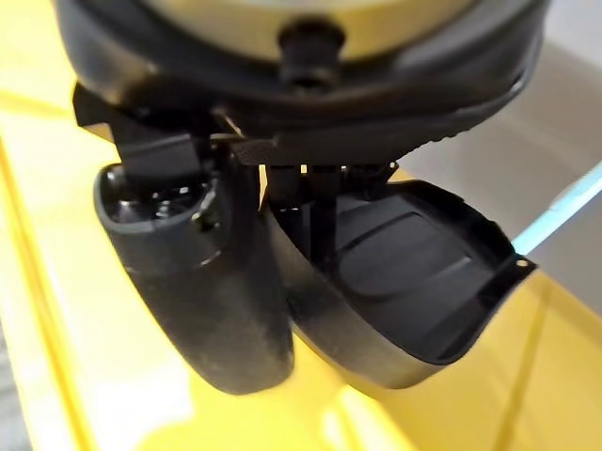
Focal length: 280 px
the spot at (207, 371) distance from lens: 0.08 metres
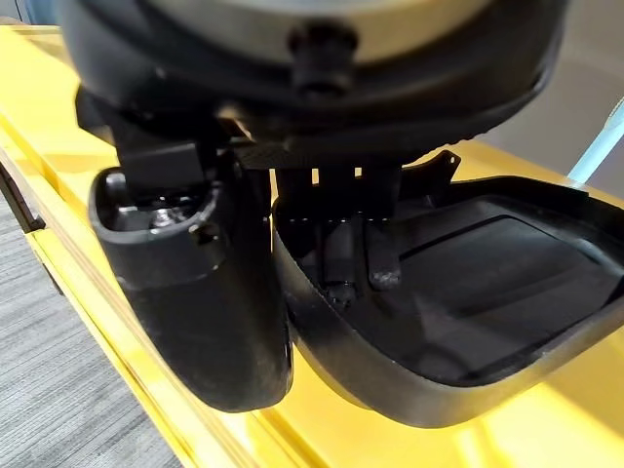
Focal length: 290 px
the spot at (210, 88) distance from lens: 0.05 metres
